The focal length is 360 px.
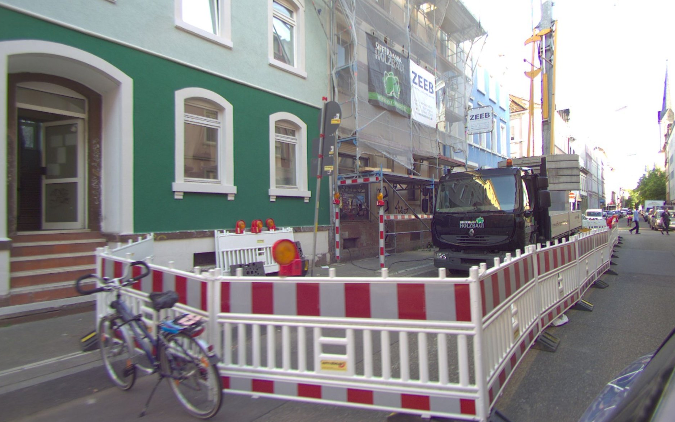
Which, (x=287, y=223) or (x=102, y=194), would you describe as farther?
(x=287, y=223)

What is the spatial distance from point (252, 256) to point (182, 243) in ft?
5.14

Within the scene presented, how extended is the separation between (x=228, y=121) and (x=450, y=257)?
588cm

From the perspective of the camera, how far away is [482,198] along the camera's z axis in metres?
9.31

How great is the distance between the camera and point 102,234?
264 inches

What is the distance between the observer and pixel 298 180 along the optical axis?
9.70m

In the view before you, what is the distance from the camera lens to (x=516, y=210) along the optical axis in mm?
7612

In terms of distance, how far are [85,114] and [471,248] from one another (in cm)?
854

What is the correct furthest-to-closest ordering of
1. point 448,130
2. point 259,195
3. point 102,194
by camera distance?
point 448,130 > point 259,195 > point 102,194

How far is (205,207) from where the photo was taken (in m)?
7.38

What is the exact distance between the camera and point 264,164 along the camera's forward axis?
28.1ft

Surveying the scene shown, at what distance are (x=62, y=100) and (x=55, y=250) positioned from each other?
2.66 m

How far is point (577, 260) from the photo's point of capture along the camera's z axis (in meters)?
5.66

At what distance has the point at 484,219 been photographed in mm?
7940

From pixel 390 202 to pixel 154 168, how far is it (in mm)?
8478

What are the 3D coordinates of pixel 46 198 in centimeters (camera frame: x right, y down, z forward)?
(-624, -26, 759)

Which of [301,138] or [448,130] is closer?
[301,138]

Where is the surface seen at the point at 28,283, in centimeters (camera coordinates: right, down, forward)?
(-465, 105, 532)

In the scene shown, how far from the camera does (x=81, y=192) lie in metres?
6.75

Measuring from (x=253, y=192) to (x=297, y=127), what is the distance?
2394 millimetres

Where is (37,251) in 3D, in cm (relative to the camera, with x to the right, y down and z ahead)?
(-491, 64, 580)

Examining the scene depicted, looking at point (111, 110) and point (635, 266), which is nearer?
point (111, 110)

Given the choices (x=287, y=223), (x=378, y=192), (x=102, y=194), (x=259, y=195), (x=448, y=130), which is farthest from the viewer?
(x=448, y=130)
